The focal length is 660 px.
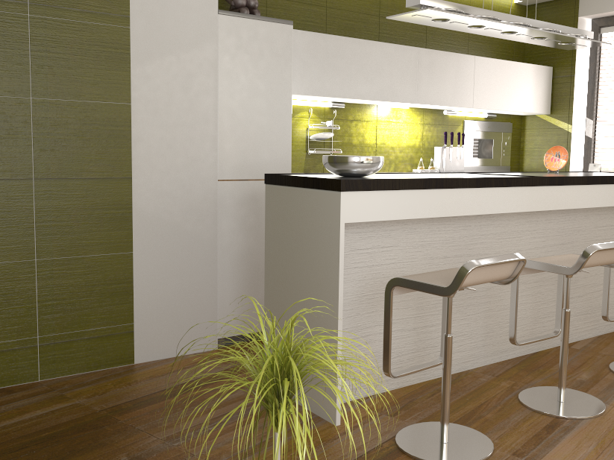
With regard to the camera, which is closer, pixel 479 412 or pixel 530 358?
pixel 479 412

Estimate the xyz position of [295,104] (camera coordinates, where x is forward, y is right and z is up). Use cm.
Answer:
(484, -8, 92)

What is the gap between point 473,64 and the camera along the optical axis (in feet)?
17.8

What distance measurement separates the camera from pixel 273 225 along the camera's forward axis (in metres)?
3.41

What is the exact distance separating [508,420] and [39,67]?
292cm

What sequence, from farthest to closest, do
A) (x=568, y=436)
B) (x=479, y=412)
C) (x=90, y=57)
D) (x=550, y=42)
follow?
1. (x=550, y=42)
2. (x=90, y=57)
3. (x=479, y=412)
4. (x=568, y=436)

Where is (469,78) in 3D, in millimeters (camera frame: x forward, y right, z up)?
(5404, 1343, 1251)

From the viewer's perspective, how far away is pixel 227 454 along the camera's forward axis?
2.77 metres

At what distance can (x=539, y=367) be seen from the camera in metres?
3.90

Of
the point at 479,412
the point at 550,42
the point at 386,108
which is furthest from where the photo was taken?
the point at 386,108

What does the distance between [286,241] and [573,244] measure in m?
2.10

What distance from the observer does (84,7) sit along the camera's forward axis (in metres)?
3.52

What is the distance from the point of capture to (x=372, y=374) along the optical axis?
3424 mm

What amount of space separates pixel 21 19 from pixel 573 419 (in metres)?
3.35

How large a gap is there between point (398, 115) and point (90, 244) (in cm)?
282

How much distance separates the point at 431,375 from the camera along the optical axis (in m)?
3.67

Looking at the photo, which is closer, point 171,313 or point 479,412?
point 479,412

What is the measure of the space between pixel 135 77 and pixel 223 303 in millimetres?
1458

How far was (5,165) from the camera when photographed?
339 centimetres

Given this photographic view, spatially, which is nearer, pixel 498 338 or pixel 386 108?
pixel 498 338

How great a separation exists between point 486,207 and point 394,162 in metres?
2.06

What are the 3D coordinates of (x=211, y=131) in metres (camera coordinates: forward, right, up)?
(4.01, -0.58, 0.60)

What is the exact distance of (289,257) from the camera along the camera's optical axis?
330cm
